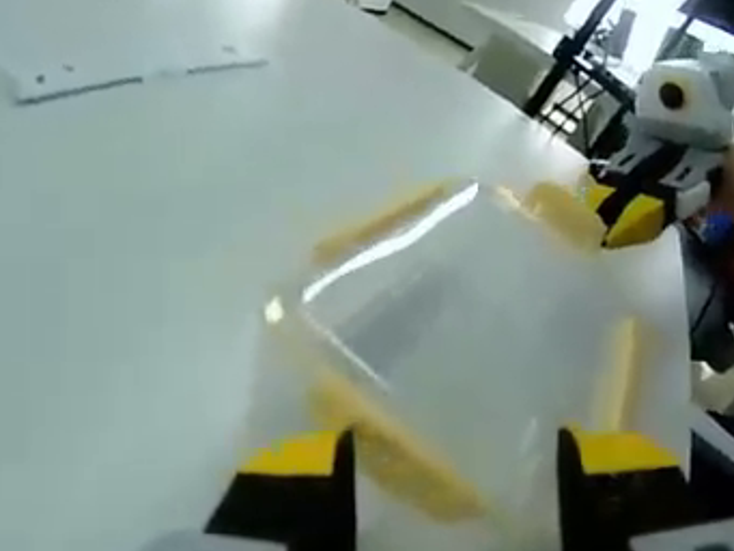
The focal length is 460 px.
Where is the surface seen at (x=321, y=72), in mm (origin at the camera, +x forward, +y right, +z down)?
(524, -64, -250)

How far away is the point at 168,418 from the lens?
0.187m

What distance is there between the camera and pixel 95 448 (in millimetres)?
161

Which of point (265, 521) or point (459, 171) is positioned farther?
point (459, 171)

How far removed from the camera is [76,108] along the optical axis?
0.296m

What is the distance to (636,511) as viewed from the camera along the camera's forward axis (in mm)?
65

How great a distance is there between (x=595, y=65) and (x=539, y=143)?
273 millimetres

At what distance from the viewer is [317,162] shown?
1.242 ft

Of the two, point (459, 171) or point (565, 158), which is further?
point (565, 158)

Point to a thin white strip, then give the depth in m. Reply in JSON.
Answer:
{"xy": [121, 74], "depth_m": 0.350}

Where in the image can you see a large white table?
[35,267]

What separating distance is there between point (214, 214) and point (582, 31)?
3.012 ft

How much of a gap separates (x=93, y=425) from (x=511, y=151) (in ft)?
1.923

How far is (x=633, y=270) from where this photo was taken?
0.484m

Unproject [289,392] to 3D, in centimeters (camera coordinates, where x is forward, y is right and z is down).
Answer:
(22.3, -4.0, 5.9)

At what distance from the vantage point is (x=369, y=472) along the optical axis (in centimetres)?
20.5

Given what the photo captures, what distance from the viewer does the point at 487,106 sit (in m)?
0.698

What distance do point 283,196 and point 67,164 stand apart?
165 mm

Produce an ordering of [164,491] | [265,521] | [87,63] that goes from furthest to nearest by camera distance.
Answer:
[87,63], [164,491], [265,521]
